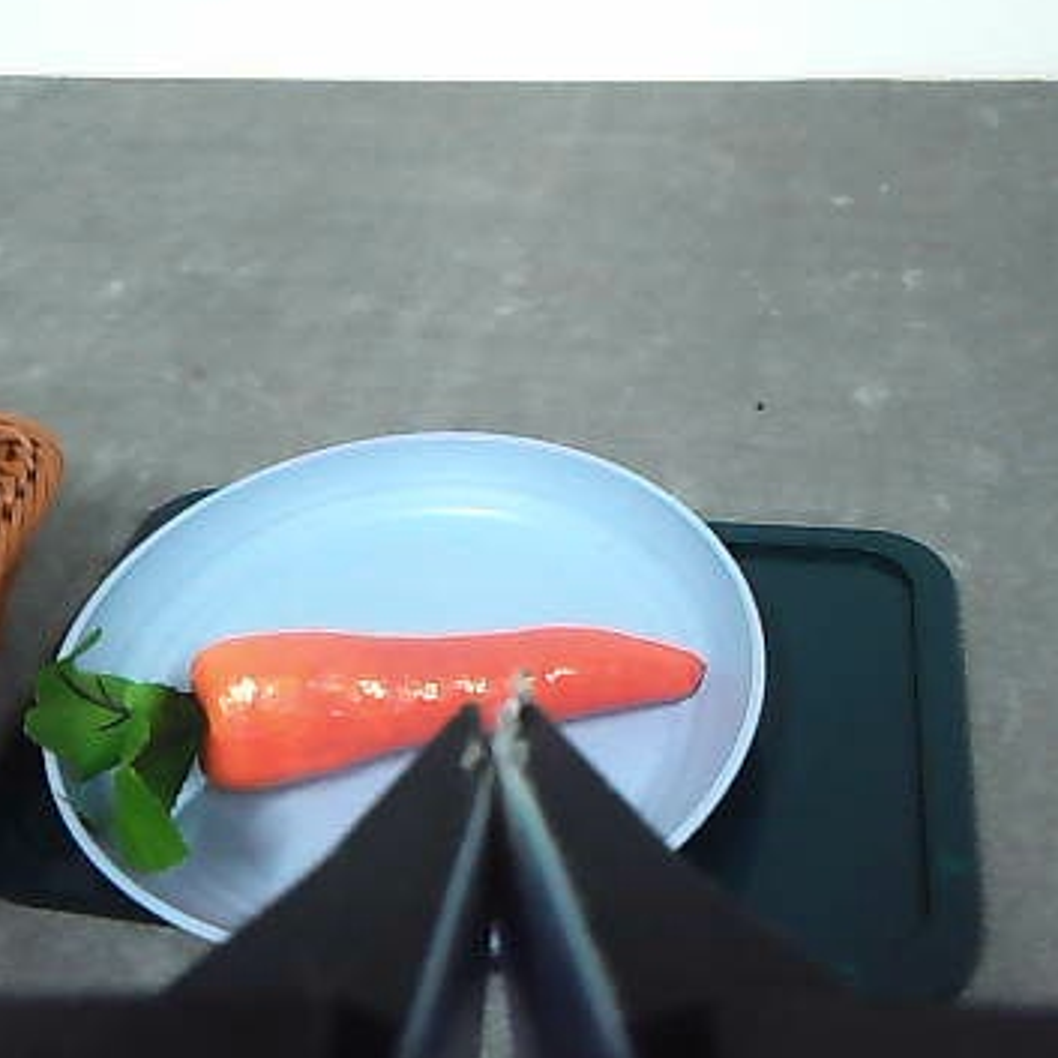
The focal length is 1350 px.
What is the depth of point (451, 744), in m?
0.12
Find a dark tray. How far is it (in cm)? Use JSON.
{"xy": [840, 834], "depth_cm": 34.9}
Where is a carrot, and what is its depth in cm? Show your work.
Position in the image: (301, 705)
Opposite edges: (203, 718), (687, 652)
Size in pixels = √((687 - 203)² + (718 - 652)²) = 488 px
Real size ≈ 13.3 cm
Distance = focal length · real size / size in pixels = 1350 · 13.3 / 488 = 36.8 cm
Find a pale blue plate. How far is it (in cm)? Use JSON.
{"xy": [421, 529], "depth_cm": 44.2}
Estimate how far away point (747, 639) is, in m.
0.37
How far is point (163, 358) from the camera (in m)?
0.56
